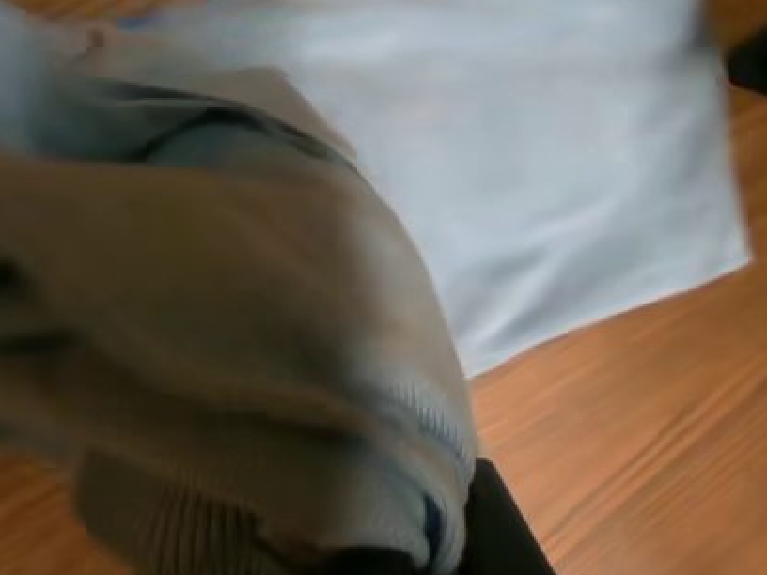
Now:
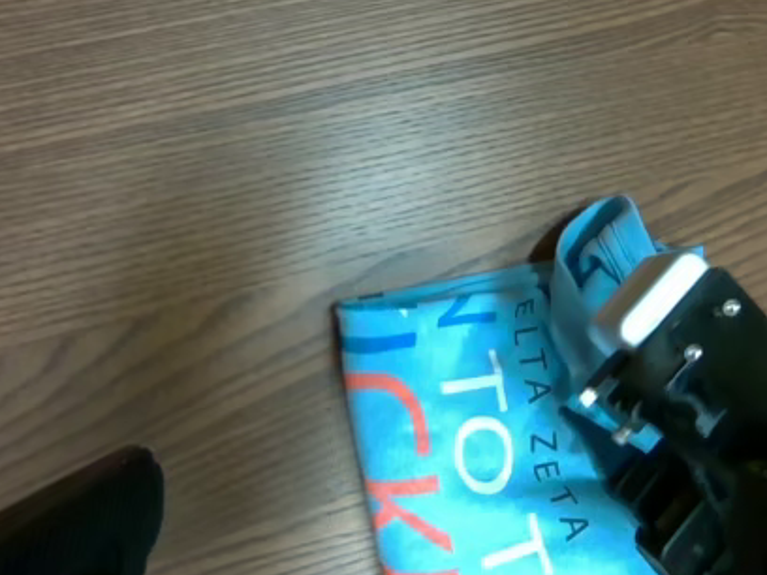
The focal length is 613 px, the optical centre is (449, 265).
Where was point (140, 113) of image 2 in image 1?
out of view
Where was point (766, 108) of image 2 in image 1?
out of view
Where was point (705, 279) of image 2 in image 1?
moved
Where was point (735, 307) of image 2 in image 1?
moved
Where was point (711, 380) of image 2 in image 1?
moved
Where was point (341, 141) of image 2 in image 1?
out of view
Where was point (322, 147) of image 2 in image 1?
out of view
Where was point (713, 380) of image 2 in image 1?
moved
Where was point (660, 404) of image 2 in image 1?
moved
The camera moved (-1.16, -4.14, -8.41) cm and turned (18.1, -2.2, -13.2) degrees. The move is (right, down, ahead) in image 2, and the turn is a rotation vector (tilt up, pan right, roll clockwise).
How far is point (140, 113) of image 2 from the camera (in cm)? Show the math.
In image 1: out of view, so can't triangulate
Estimated depth ≈ 29.5 cm
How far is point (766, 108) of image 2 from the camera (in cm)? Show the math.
In image 1: out of view, so can't triangulate
Estimated depth ≈ 37.4 cm
